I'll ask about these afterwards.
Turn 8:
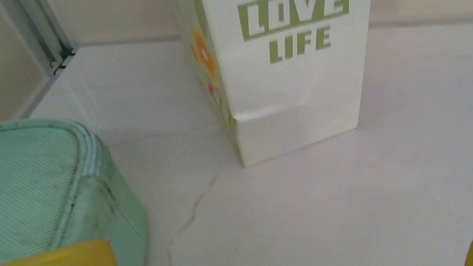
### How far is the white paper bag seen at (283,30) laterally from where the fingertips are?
0.1 inches to the left.

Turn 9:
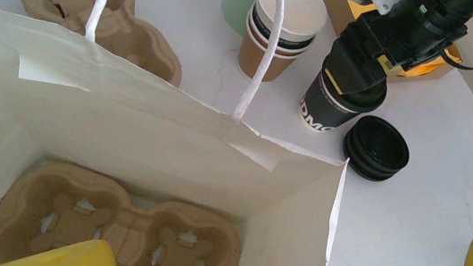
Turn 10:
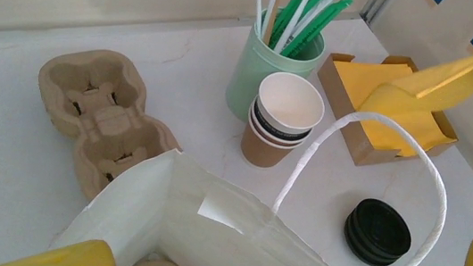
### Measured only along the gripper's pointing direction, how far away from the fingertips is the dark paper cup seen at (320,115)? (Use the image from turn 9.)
14.1 inches.

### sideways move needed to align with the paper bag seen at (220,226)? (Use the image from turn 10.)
1.9 inches to the left.

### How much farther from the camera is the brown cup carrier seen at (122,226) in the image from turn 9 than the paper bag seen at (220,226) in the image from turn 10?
3.2 inches.

